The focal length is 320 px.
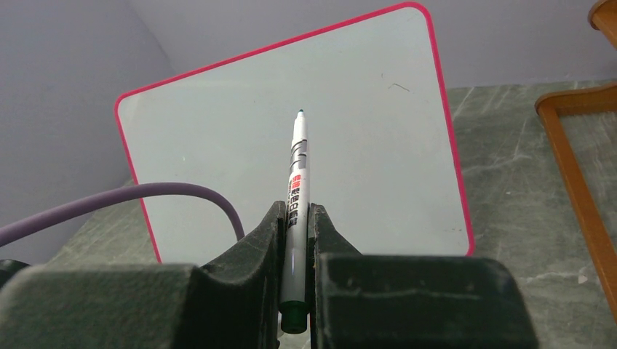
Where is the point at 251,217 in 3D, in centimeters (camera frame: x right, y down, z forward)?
(-8.1, 5.6, 40.5)

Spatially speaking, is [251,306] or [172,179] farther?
[172,179]

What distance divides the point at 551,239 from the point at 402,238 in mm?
188

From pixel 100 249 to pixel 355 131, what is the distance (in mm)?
600

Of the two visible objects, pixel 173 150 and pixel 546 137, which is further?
pixel 546 137

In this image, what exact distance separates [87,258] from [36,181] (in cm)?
20.1

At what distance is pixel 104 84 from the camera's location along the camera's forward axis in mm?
767

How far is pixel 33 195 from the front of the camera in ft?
2.147

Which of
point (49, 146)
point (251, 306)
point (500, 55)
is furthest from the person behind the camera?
point (49, 146)

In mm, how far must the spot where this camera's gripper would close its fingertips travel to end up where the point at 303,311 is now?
57

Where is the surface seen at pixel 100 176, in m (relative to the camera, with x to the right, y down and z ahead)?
(-0.527, 0.008, 0.769)

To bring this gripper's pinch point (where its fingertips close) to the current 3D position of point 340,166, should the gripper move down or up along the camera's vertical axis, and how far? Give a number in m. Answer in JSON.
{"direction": "up", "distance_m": 0.026}

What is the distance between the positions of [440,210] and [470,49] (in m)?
0.382

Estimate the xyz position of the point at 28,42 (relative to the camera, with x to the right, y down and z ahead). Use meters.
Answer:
(-0.582, -0.266, 0.637)

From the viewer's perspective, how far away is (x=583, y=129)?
469mm

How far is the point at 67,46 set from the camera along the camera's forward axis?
69.5cm

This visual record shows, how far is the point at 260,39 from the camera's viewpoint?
0.741m

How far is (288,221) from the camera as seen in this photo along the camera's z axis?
13.0 cm

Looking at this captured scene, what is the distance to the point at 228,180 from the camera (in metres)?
0.404

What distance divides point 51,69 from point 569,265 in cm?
96.5

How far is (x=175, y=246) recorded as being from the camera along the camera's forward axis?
0.440m

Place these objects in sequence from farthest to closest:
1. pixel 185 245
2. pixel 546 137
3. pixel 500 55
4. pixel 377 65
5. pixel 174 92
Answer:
pixel 500 55, pixel 546 137, pixel 185 245, pixel 174 92, pixel 377 65

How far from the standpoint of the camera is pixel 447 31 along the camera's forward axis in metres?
0.569

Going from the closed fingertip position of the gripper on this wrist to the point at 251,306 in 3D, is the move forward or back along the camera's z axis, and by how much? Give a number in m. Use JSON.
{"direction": "back", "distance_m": 0.088}

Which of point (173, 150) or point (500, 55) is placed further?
point (500, 55)

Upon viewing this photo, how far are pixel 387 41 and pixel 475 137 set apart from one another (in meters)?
0.280

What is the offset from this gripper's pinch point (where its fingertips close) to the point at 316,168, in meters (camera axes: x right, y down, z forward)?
(0.009, -0.024, 0.220)
